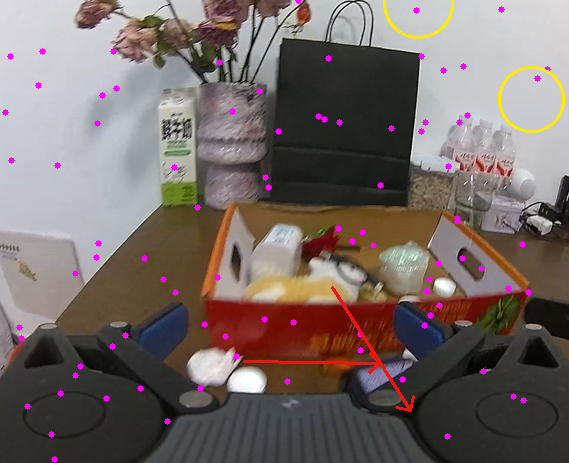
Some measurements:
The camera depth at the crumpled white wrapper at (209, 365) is 25.0 centimetres.
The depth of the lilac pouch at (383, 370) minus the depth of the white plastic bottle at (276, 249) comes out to -11.4 centimetres.
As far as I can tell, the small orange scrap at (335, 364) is 26.5 centimetres from the camera.
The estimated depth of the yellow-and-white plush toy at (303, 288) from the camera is 29.3 centimetres.
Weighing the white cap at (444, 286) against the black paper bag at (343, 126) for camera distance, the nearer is the white cap.
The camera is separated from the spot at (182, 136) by 57.8 centimetres.
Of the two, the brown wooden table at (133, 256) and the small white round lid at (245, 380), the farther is the brown wooden table.
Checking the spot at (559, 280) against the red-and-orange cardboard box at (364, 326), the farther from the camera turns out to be the spot at (559, 280).
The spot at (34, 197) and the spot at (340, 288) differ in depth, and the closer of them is the spot at (340, 288).
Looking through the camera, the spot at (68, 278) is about 84.2 centimetres away.
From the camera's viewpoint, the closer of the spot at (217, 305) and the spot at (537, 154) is the spot at (217, 305).
